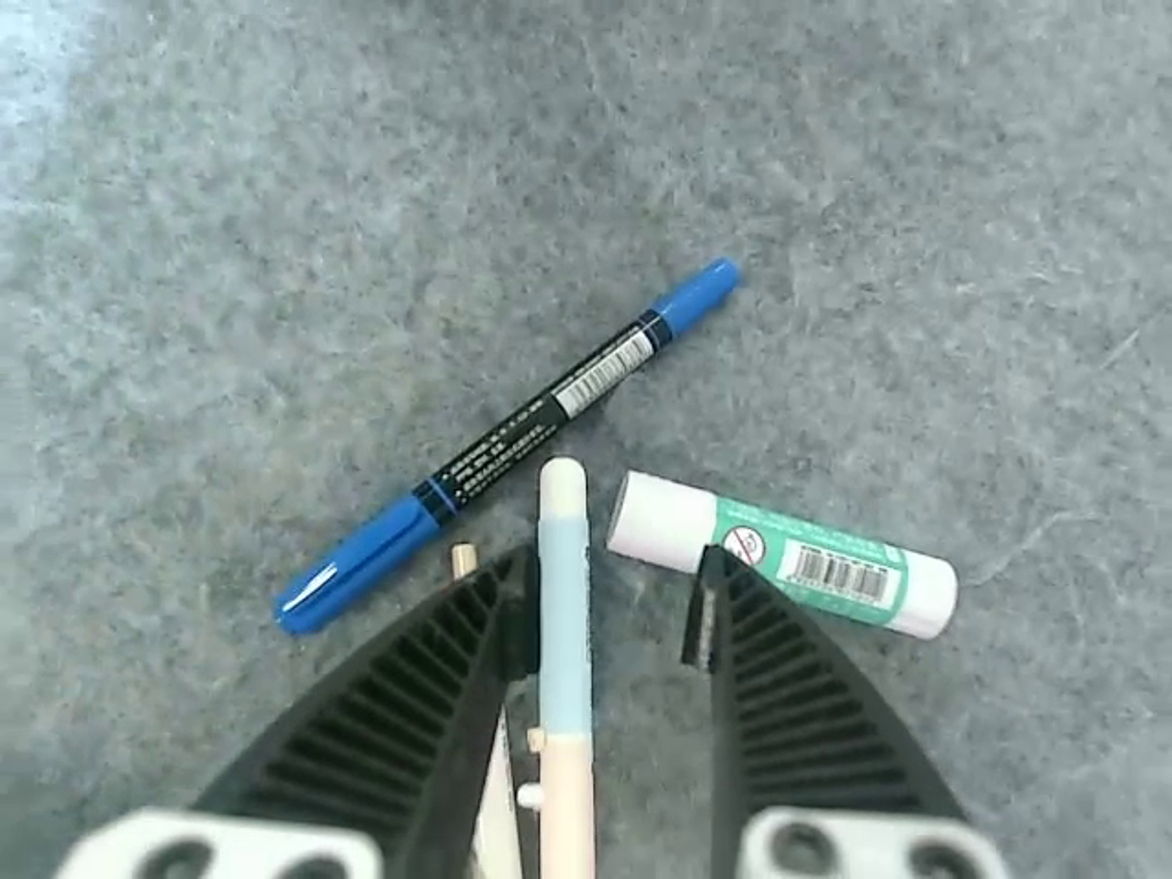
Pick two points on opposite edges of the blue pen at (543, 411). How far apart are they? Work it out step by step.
True size: about 14.0 cm
Edges: (280, 626), (730, 260)
Apparent size = sqrt((730 - 280)^2 + (626 - 260)^2) = 580 px
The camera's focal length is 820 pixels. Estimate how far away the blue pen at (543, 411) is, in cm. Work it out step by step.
Depth = focal length * true size / apparent size = 820 * 14.0 / 580 = 19.8 cm
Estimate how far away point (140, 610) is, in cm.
19.1
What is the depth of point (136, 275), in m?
0.207
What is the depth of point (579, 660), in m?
0.189
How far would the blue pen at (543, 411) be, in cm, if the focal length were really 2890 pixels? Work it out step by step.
Depth = focal length * true size / apparent size = 2890 * 14.0 / 580 = 69.8 cm
